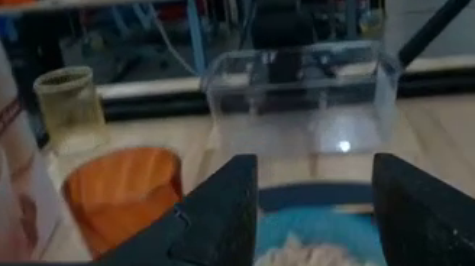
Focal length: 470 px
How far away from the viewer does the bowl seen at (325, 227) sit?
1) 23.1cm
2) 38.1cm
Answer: 2
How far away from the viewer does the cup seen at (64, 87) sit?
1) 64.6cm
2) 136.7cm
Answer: 1
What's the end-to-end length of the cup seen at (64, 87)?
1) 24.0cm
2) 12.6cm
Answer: 2
